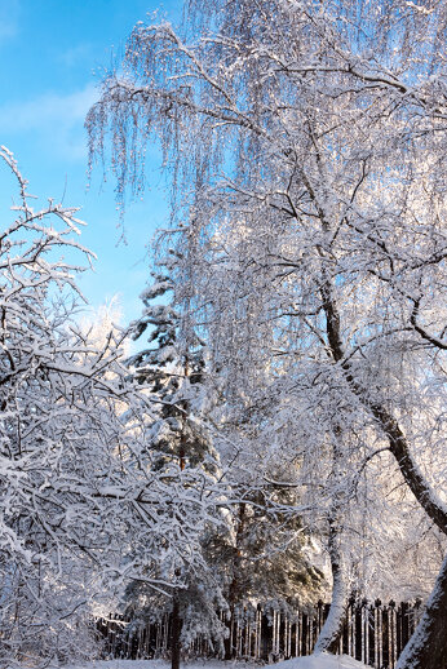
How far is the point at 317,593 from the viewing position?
48.4 ft

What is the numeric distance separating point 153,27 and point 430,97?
3.44 metres

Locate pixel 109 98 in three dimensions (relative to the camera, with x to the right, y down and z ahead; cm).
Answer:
(-142, -292, 833)

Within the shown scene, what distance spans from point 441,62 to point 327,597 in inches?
522

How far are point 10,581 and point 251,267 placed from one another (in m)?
4.50

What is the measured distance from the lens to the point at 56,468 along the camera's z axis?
477 centimetres

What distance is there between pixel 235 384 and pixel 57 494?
3.47 m

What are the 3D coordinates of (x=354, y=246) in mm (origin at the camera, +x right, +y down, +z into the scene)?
(1449, -980, 7497)

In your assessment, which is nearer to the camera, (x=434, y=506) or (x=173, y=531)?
(x=173, y=531)

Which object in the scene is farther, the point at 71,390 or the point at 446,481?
the point at 446,481

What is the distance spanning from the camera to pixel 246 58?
7.54m

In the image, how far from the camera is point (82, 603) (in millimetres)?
5835

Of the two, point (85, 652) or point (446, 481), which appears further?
point (446, 481)

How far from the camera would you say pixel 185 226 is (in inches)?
338

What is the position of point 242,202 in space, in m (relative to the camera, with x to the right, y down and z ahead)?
(0.24, -1.69, 8.64)

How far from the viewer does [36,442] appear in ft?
18.0

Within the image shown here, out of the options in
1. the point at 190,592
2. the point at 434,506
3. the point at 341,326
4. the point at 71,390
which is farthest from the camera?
the point at 190,592

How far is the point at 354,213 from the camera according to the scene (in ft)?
24.8

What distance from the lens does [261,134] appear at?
8103mm

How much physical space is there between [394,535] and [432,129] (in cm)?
802

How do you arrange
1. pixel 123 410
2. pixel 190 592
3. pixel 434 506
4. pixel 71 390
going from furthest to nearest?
1. pixel 190 592
2. pixel 434 506
3. pixel 123 410
4. pixel 71 390

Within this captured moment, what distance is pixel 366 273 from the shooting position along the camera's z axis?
7.81 m

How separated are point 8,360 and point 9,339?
417 millimetres
